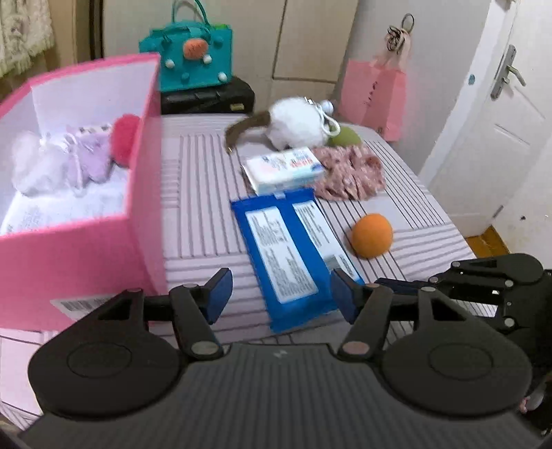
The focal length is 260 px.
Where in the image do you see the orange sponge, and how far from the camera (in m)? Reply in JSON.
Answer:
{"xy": [372, 235], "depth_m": 0.219}

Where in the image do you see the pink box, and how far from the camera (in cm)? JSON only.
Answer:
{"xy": [79, 242], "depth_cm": 7.7}

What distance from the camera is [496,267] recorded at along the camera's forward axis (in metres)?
0.143

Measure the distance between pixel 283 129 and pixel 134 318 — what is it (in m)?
0.270

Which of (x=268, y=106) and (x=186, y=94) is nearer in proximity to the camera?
(x=186, y=94)

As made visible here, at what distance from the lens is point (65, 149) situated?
0.739 ft

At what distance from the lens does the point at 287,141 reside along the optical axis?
305 millimetres

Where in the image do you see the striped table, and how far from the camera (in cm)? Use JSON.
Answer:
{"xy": [193, 180], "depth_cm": 26.5}

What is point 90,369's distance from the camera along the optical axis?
42 mm

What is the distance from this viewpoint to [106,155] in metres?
0.230

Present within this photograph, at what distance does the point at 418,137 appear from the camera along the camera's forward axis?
0.759 m

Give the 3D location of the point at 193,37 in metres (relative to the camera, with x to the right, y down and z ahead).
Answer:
(-0.259, -0.533, 0.616)

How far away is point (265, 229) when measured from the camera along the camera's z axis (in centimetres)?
22.1

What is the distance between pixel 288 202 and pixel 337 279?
129 mm

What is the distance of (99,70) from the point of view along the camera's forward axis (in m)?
0.229

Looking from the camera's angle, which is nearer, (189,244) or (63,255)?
(63,255)

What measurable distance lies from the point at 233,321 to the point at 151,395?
0.444 ft

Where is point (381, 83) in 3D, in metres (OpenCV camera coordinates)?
(0.369, -0.467, 0.788)

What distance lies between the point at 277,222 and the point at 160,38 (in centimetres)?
72.2

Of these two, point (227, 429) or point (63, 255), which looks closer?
point (227, 429)

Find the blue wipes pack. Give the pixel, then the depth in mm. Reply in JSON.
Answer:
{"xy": [286, 249], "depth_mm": 208}
